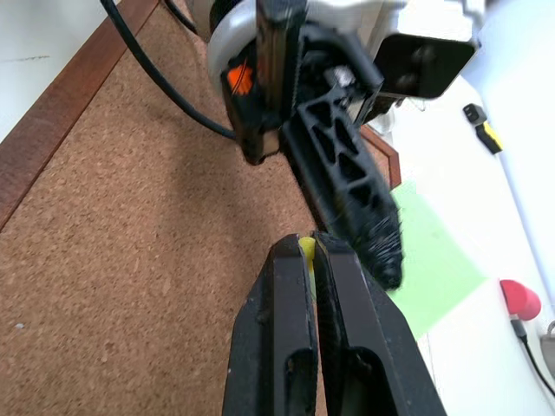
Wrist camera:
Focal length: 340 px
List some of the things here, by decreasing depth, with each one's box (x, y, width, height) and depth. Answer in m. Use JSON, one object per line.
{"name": "black yellow utility knife", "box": [463, 104, 40, 50], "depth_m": 0.628}
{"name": "red plastic object", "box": [500, 280, 41, 41], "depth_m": 0.412}
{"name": "brown cork board", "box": [0, 6, 314, 409], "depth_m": 0.155}

